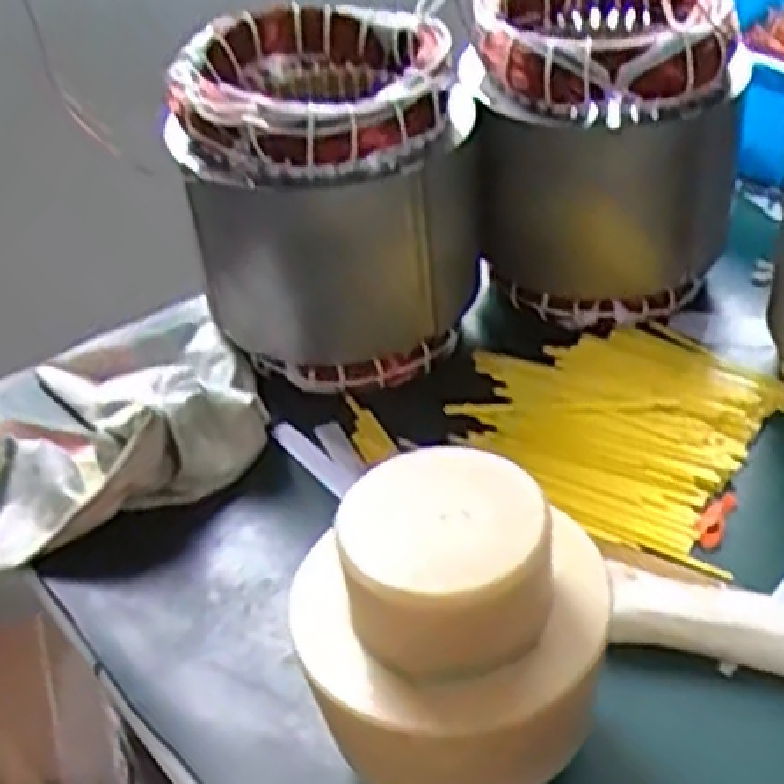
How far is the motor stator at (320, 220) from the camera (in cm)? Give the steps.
Edge pixels: (320, 5), (320, 393)
Physical size ~ 21.2 cm
Size in pixels = 393 - 5 = 388 px
Focal length ~ 1090 px
Distance from the camera = focal length * physical size / size in pixels = 1090 * 21.2 / 388 = 59.6 cm
